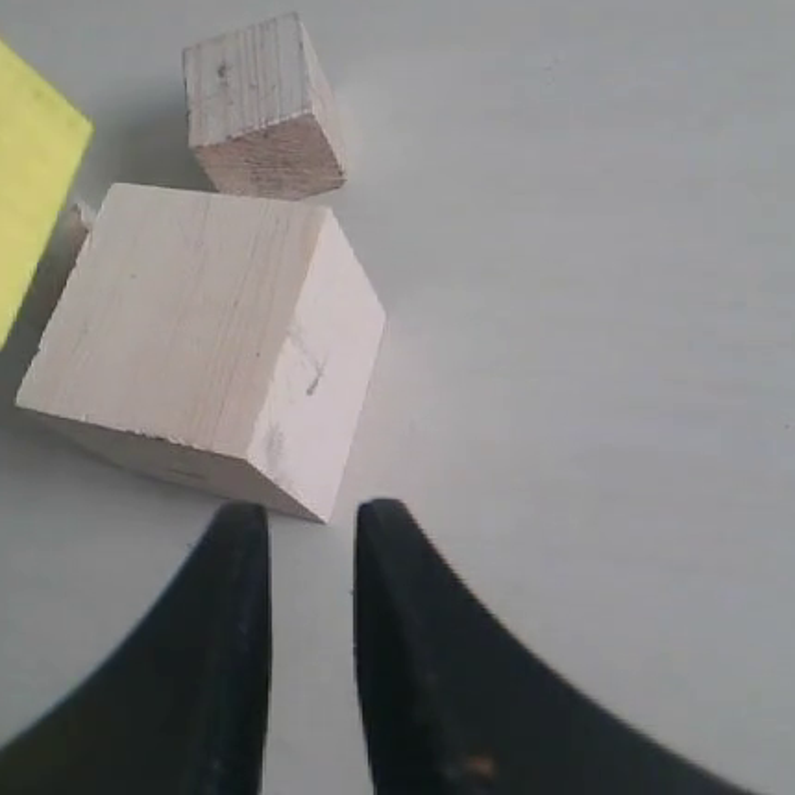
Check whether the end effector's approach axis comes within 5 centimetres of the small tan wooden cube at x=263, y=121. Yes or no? yes
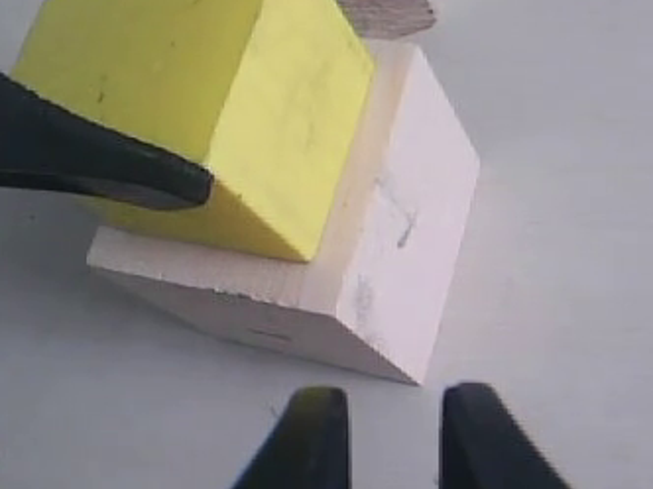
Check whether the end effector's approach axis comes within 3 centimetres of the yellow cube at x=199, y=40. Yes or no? no
